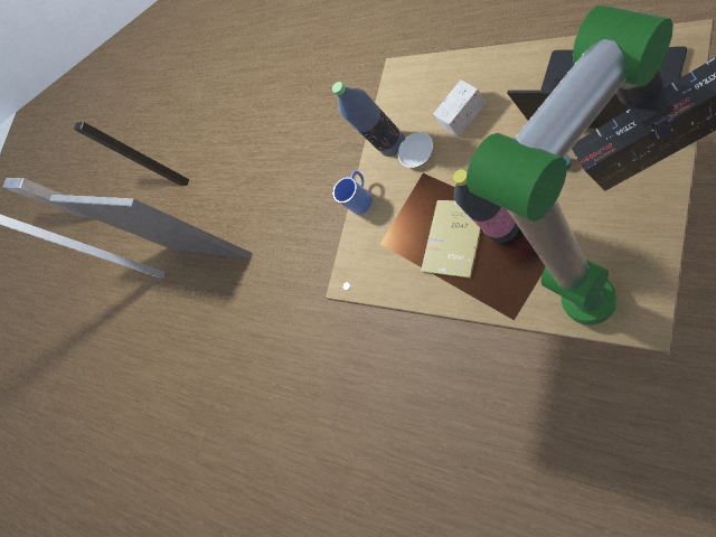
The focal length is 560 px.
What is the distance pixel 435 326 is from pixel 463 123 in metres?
0.929

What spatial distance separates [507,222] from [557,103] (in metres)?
0.626

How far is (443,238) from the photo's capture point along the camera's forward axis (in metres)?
1.489

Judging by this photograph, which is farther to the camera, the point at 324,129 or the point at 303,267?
the point at 324,129

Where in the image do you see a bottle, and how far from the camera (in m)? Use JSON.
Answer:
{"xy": [484, 212], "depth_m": 1.240}

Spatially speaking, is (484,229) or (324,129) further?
(324,129)

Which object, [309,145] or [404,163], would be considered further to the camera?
[309,145]

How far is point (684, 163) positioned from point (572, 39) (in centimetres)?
46.9

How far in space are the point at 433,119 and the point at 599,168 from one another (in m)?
0.686

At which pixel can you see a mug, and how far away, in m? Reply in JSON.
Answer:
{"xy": [359, 198], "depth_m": 1.603}

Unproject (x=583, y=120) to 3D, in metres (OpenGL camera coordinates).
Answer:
(0.293, 0.193, -0.718)

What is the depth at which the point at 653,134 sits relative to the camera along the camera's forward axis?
0.975 m

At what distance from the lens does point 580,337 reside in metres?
1.251

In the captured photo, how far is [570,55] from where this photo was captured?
144.9cm

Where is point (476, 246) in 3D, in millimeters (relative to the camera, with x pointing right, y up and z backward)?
(306, 57, -1434)

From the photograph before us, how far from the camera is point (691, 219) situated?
6.086ft

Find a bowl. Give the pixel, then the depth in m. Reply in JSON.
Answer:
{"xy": [415, 150], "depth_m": 1.625}

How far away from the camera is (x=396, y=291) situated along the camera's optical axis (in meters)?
1.528

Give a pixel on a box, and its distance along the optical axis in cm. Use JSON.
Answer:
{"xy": [459, 107], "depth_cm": 150.6}

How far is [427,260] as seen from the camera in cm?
149.5

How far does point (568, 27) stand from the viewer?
2.296 meters
